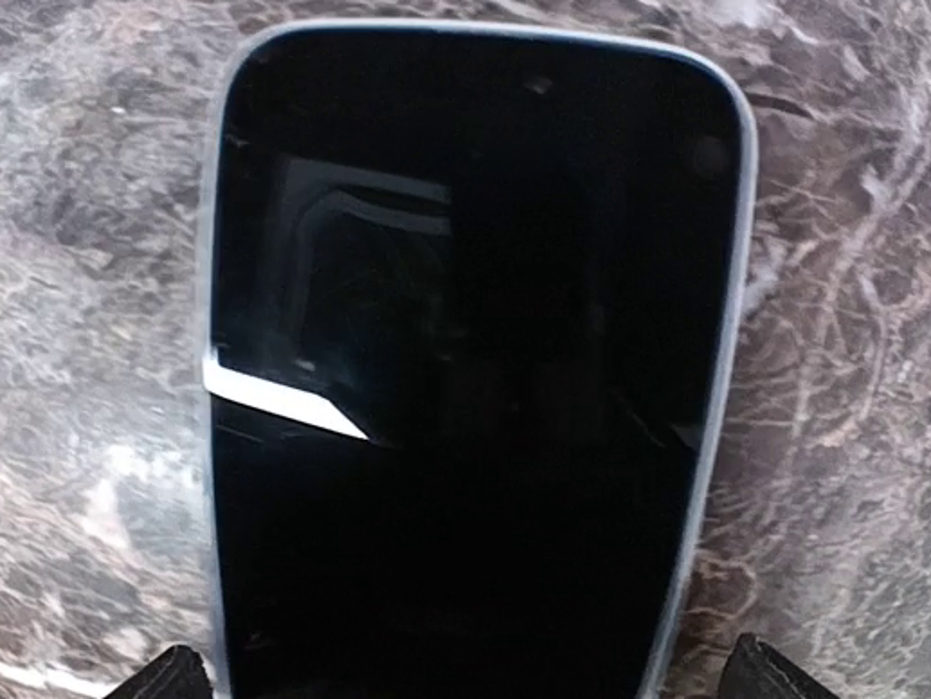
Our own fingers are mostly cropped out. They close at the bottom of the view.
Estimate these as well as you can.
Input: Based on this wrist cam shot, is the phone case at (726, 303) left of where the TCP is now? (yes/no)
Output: No
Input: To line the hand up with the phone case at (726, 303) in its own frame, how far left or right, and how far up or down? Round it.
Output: Move 4 centimeters right and 6 centimeters up.
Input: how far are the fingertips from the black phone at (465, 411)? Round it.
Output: 5 centimeters in a straight line.
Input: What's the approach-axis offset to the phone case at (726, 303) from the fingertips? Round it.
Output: 3 centimeters along the approach axis.
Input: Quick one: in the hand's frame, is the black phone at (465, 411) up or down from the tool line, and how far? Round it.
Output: Move 4 centimeters up.
